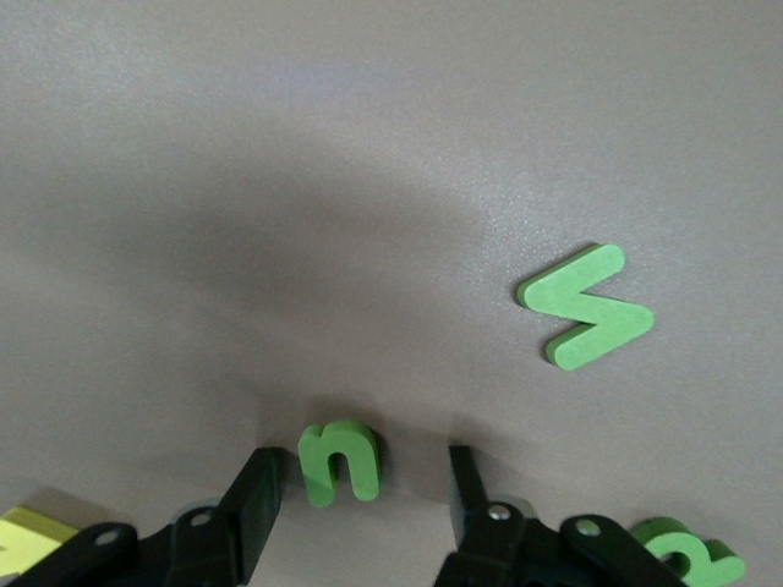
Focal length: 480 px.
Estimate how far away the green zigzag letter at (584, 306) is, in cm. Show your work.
True span ~ 3.1 cm
Opposite edges: (562, 260), (607, 351)
Span in the image = sqrt((607 - 562)**2 + (351 - 260)**2) = 102 px
Distance from the camera = focal length * true span / span in the image = 480 * 3.1 / 102 = 14.6 cm
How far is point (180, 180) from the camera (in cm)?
14.0
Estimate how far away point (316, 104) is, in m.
0.137
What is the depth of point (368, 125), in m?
0.138
